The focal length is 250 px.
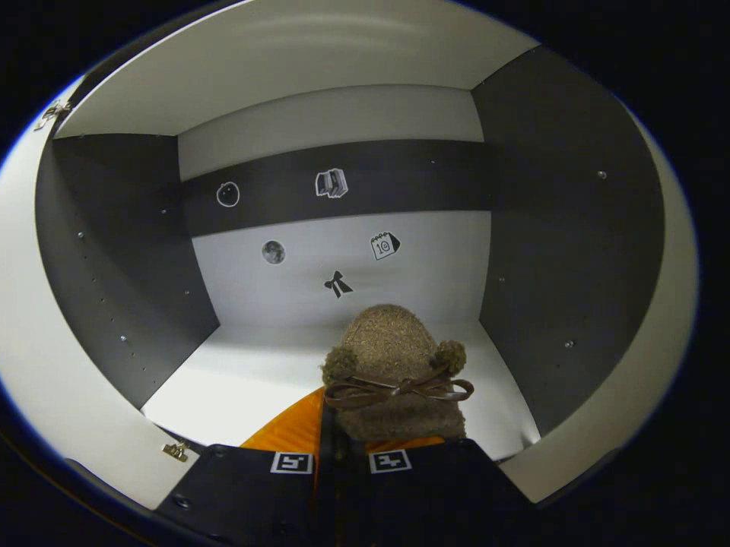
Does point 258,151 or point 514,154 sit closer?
point 514,154

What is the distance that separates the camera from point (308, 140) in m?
0.30

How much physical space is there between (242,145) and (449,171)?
1.043 feet

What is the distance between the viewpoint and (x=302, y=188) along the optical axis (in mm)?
329

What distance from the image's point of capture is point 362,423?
0.08m

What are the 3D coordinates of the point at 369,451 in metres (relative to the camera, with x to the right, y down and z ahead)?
(0.004, 0.077, 0.070)

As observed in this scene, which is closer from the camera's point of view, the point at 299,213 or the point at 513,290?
the point at 513,290

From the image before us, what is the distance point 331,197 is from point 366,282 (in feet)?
0.51

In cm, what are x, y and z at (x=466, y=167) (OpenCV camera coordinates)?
(15.3, -17.5, 30.5)

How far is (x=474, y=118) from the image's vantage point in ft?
0.88

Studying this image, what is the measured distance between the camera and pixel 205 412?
207mm

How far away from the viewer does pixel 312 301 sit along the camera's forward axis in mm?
395

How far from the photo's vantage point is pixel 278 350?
1.138 ft

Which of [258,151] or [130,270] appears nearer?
[130,270]

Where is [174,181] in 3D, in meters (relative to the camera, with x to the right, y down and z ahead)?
(-0.325, -0.190, 0.300)

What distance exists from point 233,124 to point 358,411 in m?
0.45

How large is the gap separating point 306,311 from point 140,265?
0.29m

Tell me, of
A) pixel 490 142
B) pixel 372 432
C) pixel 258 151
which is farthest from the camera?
pixel 258 151

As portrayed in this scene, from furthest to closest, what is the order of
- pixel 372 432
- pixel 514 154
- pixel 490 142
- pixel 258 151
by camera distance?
pixel 258 151 → pixel 490 142 → pixel 514 154 → pixel 372 432

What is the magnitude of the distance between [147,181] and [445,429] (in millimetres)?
463

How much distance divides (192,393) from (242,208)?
329 mm

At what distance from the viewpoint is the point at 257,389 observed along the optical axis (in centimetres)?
26.1

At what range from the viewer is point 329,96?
27.1 cm
